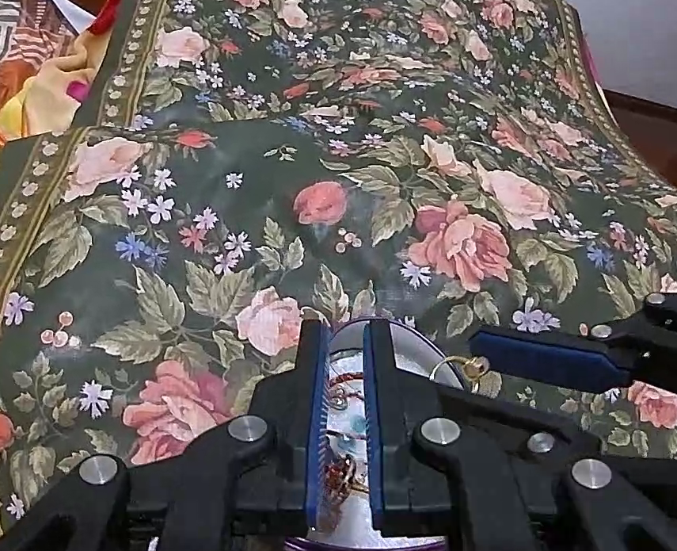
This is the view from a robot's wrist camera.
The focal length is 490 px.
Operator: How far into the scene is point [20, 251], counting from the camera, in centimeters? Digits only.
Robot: 21.4
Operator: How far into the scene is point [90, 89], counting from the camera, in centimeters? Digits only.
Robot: 40.3
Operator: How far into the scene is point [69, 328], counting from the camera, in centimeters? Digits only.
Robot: 19.3
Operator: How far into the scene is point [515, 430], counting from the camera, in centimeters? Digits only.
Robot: 12.7
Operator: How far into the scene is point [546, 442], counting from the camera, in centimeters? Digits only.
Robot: 11.4
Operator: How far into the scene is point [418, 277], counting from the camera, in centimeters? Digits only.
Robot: 24.0
